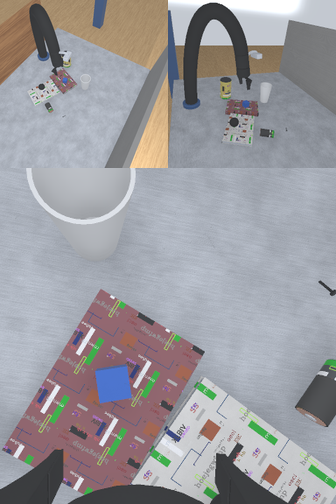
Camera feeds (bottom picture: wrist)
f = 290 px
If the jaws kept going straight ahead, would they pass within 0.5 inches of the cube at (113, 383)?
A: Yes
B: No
B: No
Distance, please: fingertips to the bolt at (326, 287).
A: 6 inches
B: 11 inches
B: 11 inches
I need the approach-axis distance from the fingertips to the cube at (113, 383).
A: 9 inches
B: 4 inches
B: 4 inches
